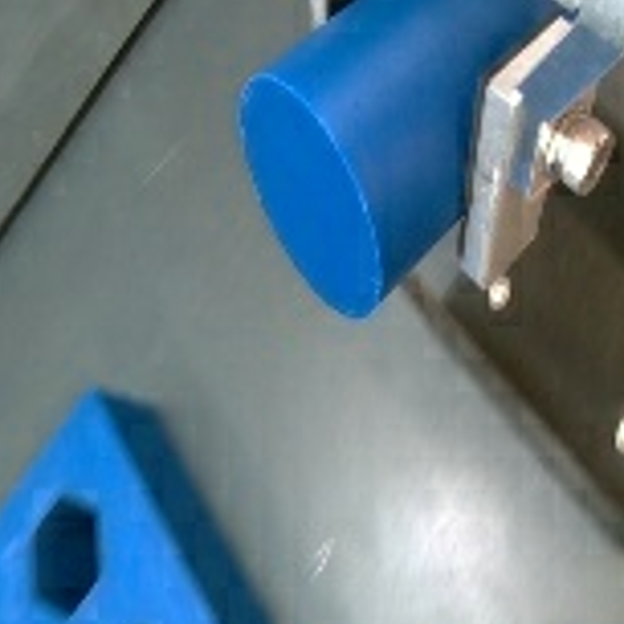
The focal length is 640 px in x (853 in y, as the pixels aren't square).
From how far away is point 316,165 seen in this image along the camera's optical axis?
11.6 cm

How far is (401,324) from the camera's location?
328 mm

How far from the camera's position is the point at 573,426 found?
0.279 meters

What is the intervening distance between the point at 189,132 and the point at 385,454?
0.196 m

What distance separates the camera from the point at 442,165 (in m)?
0.119

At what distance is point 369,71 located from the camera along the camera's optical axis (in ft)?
0.376

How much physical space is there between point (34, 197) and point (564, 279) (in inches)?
13.42

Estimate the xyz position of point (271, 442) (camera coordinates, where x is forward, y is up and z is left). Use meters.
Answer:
(0.344, -0.052, 0.021)

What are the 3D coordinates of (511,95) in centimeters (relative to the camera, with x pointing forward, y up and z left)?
(10.4, 2.7, -3.4)

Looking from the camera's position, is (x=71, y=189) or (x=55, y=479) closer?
(x=55, y=479)

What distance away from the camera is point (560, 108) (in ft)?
0.336

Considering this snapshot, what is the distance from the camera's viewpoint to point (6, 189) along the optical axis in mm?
435

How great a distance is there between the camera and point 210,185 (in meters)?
0.391

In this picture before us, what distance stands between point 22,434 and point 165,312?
0.358 feet

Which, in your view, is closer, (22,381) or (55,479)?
(55,479)

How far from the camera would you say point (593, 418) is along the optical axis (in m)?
0.277

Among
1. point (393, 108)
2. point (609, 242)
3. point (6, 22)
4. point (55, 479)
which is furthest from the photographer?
point (6, 22)

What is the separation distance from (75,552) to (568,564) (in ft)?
0.820

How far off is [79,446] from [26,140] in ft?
0.592

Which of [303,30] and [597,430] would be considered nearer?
[597,430]

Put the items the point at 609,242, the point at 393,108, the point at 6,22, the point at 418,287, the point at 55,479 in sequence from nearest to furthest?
the point at 393,108
the point at 418,287
the point at 609,242
the point at 55,479
the point at 6,22

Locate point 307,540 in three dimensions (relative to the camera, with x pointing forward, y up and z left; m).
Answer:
(0.327, -0.087, 0.001)

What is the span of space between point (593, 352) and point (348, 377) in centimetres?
12.2
